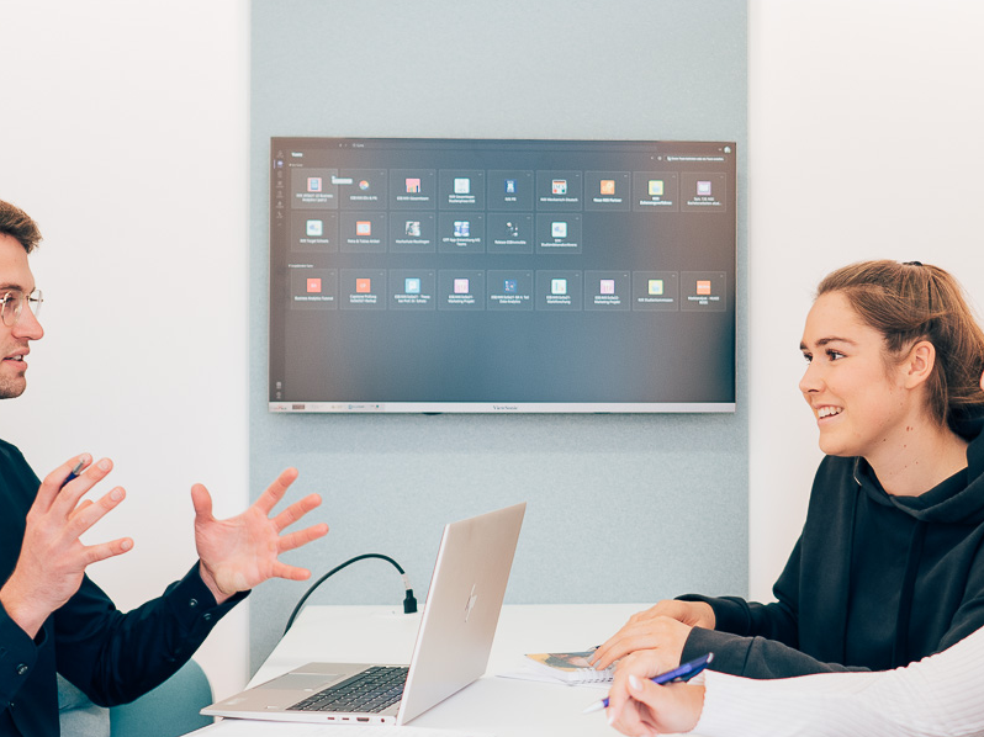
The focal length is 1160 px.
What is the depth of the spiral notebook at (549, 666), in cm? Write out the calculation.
Opposite edges: (499, 676), (612, 671)
Actual size: about 18.6 cm
Size in pixels = sqrt((612 - 499)^2 + (676 - 671)^2) = 113 px
Depth = focal length * actual size / size in pixels = 1160 * 18.6 / 113 = 190.9 cm
